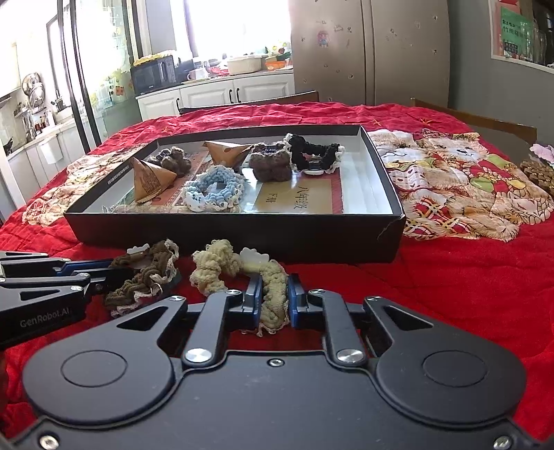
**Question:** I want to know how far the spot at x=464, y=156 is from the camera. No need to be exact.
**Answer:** From where the picture was taken, the spot at x=464, y=156 is about 12 inches away.

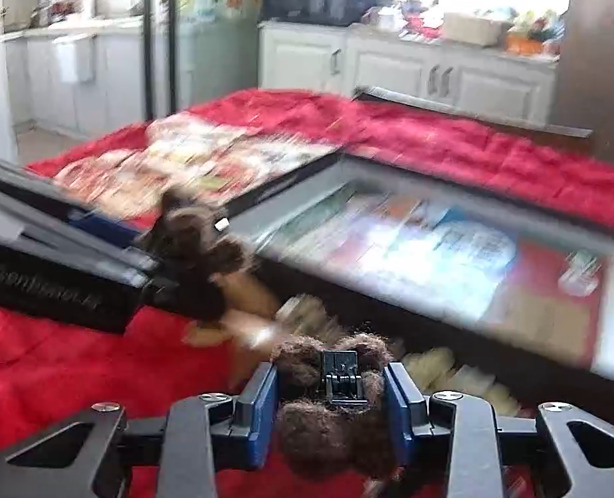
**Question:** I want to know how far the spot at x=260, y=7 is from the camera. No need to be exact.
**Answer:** From where the picture was taken, the spot at x=260, y=7 is about 88 inches away.

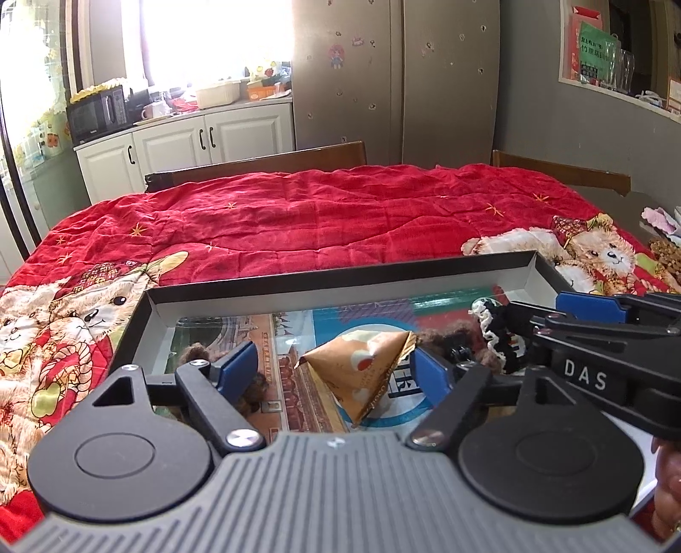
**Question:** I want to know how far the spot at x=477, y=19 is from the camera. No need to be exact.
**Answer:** From where the picture was taken, the spot at x=477, y=19 is about 37 inches away.

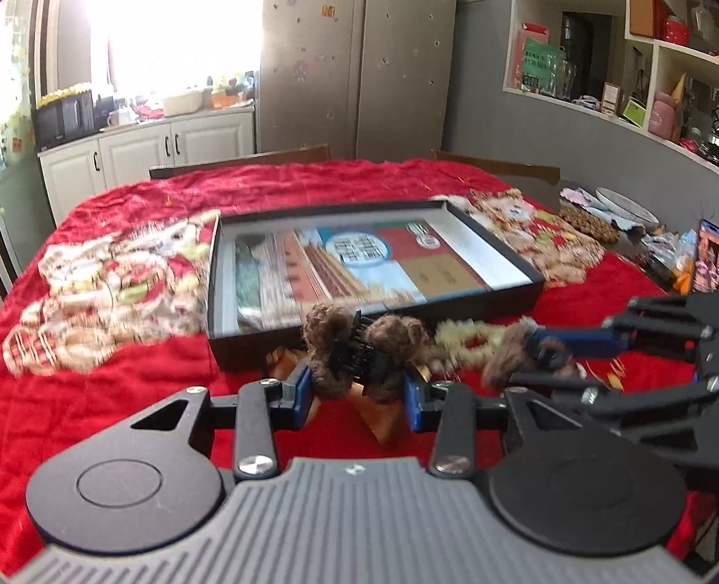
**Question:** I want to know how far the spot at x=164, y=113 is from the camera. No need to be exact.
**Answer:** From where the picture was taken, the spot at x=164, y=113 is about 57 inches away.

